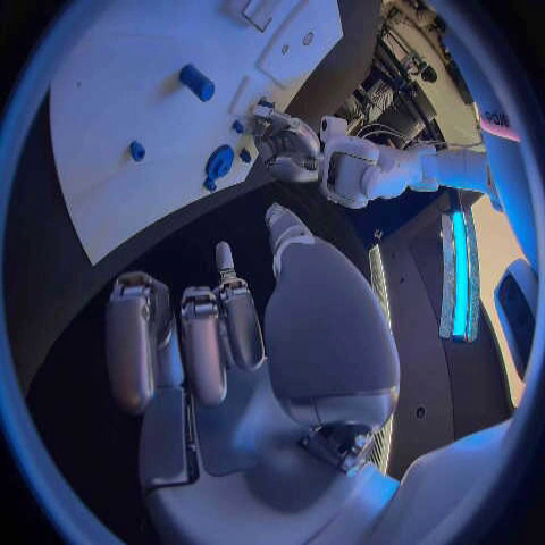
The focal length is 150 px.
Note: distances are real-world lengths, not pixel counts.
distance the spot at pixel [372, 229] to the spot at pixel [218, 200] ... 9.1 ft
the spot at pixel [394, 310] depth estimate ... 4.9 ft
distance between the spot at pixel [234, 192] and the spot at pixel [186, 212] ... 0.6 ft
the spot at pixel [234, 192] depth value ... 1.5 ft
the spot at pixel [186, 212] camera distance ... 1.0 ft
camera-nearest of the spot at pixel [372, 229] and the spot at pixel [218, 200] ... The spot at pixel [218, 200]
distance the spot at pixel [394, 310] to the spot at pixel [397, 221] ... 4.6 ft
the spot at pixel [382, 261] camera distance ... 6.7 ft
